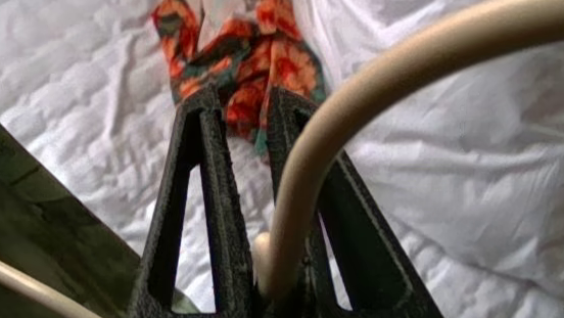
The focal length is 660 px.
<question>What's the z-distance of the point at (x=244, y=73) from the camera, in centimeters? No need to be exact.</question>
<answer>About 100cm.</answer>
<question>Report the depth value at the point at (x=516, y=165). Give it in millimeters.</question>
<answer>About 961mm.</answer>
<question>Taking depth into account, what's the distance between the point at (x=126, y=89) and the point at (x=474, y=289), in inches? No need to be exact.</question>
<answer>About 24in.</answer>
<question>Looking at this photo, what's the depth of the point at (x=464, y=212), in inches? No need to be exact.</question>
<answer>About 39in.</answer>
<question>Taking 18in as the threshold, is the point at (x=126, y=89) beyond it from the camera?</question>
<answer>Yes.</answer>
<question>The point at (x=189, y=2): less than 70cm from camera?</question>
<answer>No.</answer>
